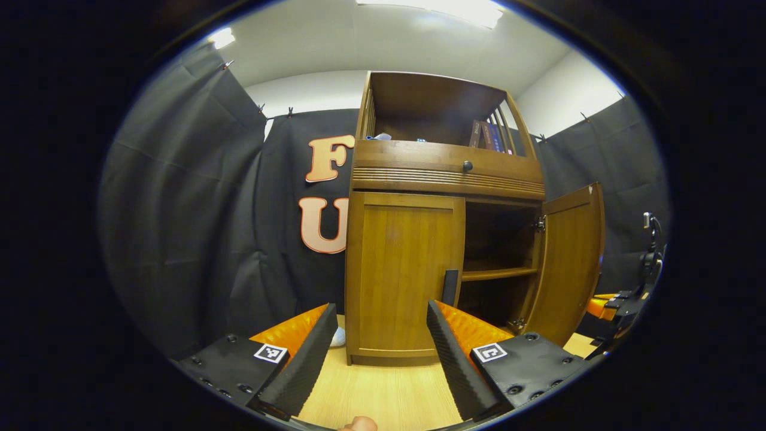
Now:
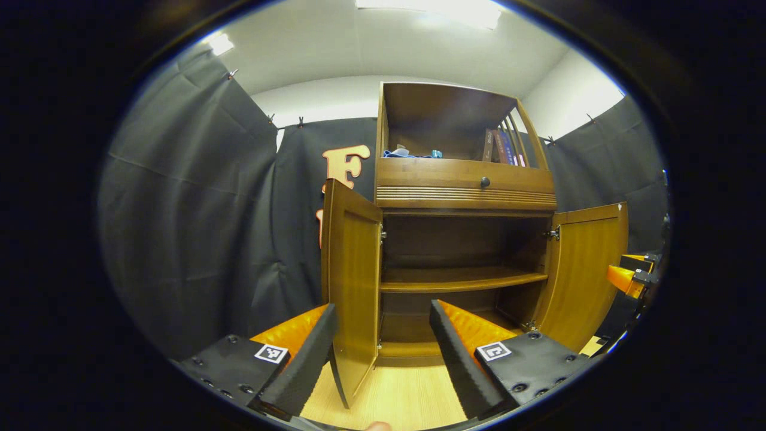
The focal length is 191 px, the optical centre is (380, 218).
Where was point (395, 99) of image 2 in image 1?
[383, 89]
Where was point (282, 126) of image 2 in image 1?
[272, 116]
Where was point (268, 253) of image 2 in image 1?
[250, 241]
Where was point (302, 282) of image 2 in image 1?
[283, 273]
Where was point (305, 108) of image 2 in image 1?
[296, 99]
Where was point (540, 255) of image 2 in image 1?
[528, 249]
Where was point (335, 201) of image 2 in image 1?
moved
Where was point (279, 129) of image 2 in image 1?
[268, 119]
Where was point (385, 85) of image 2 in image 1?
[373, 74]
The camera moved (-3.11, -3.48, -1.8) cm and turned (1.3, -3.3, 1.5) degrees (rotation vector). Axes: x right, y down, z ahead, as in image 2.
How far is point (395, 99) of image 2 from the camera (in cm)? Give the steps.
Match in image 1: (383, 89)
Lens distortion: too large to triangulate
Depth by eye ≈ 64.8 cm
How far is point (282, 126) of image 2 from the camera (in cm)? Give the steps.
Match in image 1: (272, 116)
Lens distortion: too large to triangulate
Depth by eye ≈ 108.8 cm
